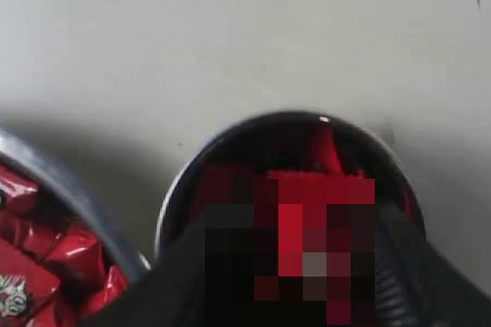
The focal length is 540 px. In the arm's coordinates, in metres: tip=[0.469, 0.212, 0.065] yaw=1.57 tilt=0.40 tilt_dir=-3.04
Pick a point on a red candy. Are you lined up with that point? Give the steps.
Red candy: at (16, 286)
Going straight down, the gripper lands at: (308, 186)
Error right in the picture ≈ -0.097 m
Error up in the picture ≈ -0.032 m
Picture right, in the arm's axes = (cos(yaw), sin(yaw)) = (cos(1.57), sin(1.57)) = (0.001, 1.000)
Picture up, in the arm's axes = (-sin(yaw), cos(yaw)) = (-1.000, 0.001)
Move = error right · picture right + error up · picture up = -0.097 · (0.001, 1.000) + (-0.032) · (-1.000, 0.001) = (0.032, -0.097) m
New position = tip + move = (0.469, 0.212) + (0.032, -0.097) = (0.501, 0.115) m
Distance to move = √(0.032² + (-0.097)²) = 0.102 m
Lined up (within 0.02 m)? 0.102 ≥ 0.02, so no
